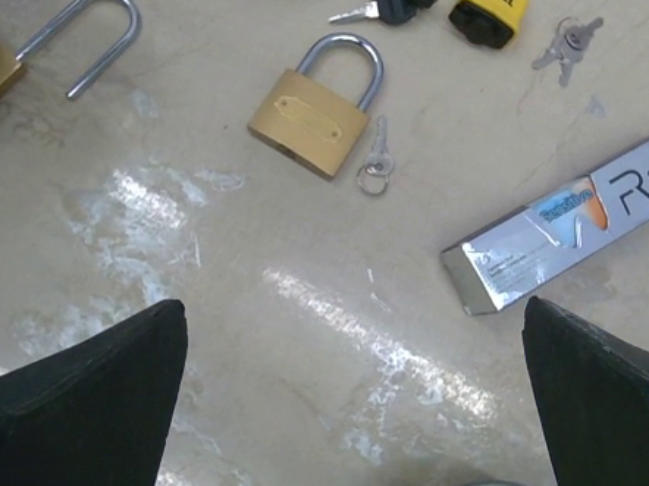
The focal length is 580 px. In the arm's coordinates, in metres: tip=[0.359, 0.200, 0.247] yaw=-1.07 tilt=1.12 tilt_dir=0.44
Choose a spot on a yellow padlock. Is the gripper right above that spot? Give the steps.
Yellow padlock: at (489, 9)
Going straight down, the gripper lands at: (312, 354)
Error right in the image ≈ 0.118 m
Error up in the image ≈ 0.234 m
Image right, in the arm's axes = (cos(yaw), sin(yaw)) = (cos(-1.07), sin(-1.07)) = (0.480, -0.877)
Image up, in the arm's axes = (-sin(yaw), cos(yaw)) = (0.877, 0.480)
Move = error right * image right + error up * image up = 0.118 * (0.480, -0.877) + 0.234 * (0.877, 0.480) = (0.262, 0.009) m
New position = tip + move = (0.359, 0.200) + (0.262, 0.009) = (0.621, 0.209) m
Distance to move = sqrt(0.262^2 + 0.009^2) = 0.262 m
Lined up (within 0.02 m)? 0.262 >= 0.02, so no
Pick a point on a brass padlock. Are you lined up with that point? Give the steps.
Brass padlock: at (304, 119)
Going straight down, the gripper lands at: (312, 354)
Error right in the image ≈ -0.008 m
Error up in the image ≈ 0.152 m
Image right, in the arm's axes = (cos(yaw), sin(yaw)) = (cos(-1.07), sin(-1.07)) = (0.480, -0.877)
Image up, in the arm's axes = (-sin(yaw), cos(yaw)) = (0.877, 0.480)
Move = error right * image right + error up * image up = -0.008 * (0.480, -0.877) + 0.152 * (0.877, 0.480) = (0.129, 0.080) m
New position = tip + move = (0.359, 0.200) + (0.129, 0.080) = (0.488, 0.280) m
Distance to move = sqrt(0.129^2 + 0.080^2) = 0.152 m
Lined up (within 0.02 m)? 0.152 >= 0.02, so no
